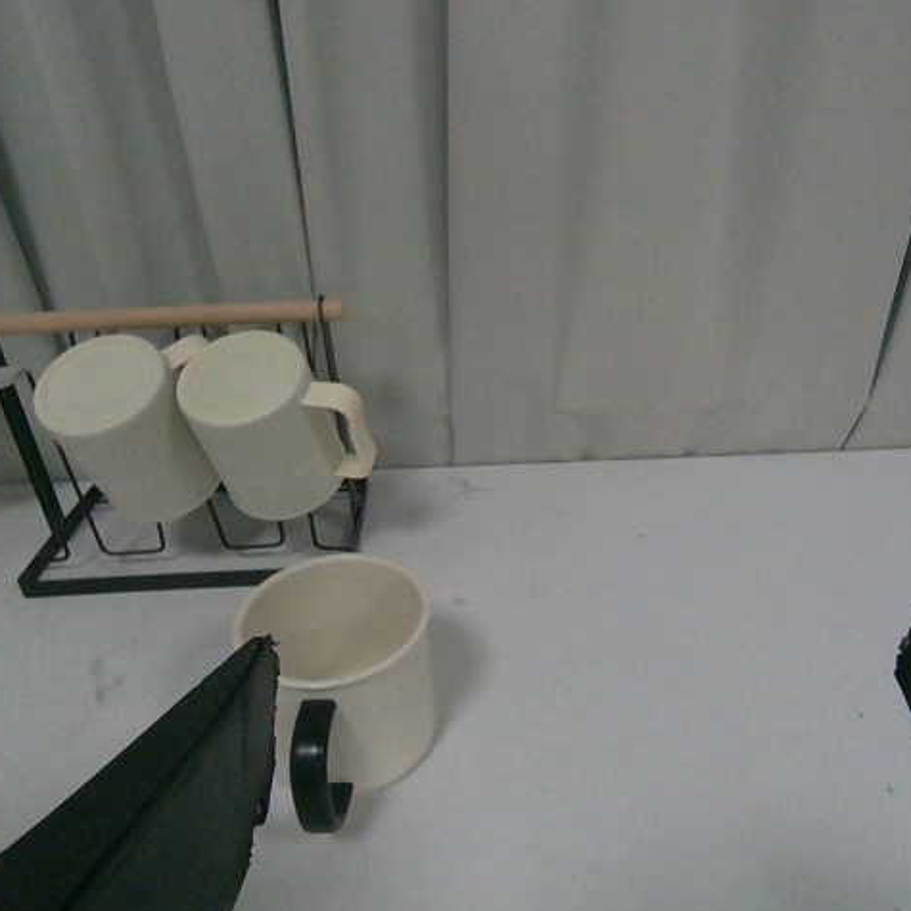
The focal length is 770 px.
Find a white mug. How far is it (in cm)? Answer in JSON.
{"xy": [104, 397], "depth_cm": 42.8}
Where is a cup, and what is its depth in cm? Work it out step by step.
Location: (344, 618)
Edge pixels: (309, 562), (390, 783)
Size in pixels = √((390 − 309)² + (783 − 562)²) = 235 px
Physical size ≈ 12.1 cm
Depth = focal length × physical size / size in pixels = 770 × 12.1 / 235 = 39.6 cm
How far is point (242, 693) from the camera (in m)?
0.09
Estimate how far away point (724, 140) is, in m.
0.50
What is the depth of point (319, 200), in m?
0.50
